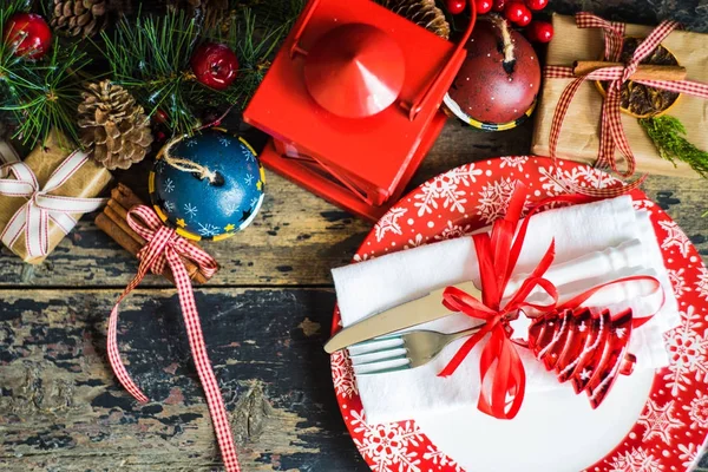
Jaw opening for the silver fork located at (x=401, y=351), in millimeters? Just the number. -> 23
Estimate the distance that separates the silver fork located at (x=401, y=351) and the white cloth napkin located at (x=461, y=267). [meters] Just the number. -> 0.070
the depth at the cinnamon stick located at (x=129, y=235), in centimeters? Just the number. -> 78.8
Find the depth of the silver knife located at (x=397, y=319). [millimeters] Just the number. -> 750
